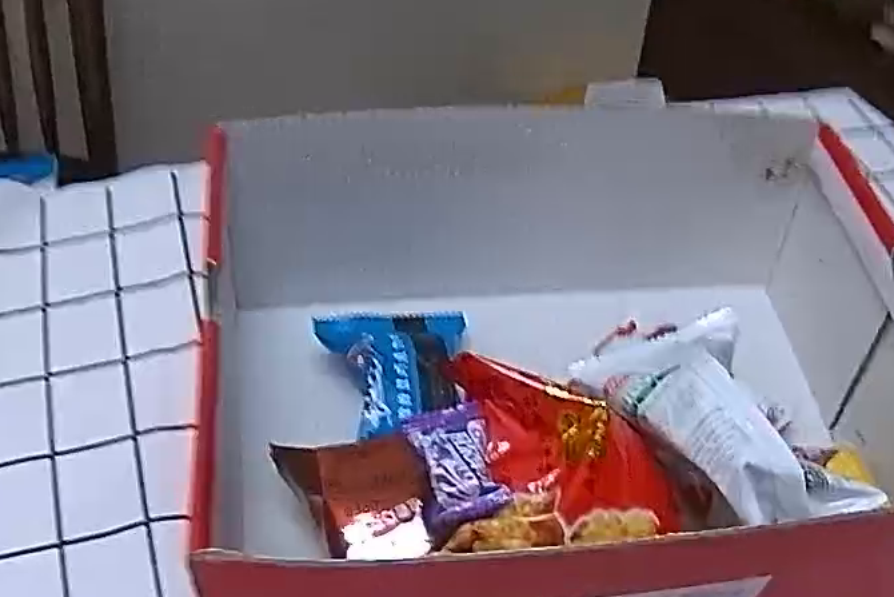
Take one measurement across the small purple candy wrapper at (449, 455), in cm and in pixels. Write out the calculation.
Actual size: about 4.2 cm
Opposite edges: (433, 410), (473, 519)
Apparent size = sqrt((473 - 433)^2 + (519 - 410)^2) = 116 px
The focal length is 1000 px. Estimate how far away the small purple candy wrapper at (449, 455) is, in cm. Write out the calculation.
Distance = focal length * actual size / apparent size = 1000 * 4.2 / 116 = 36.2 cm
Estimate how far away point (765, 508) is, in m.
0.327
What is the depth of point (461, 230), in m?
0.451
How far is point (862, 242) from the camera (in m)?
0.409
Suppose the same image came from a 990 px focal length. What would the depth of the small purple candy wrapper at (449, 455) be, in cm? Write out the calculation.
Distance = focal length * actual size / apparent size = 990 * 4.2 / 116 = 35.8 cm
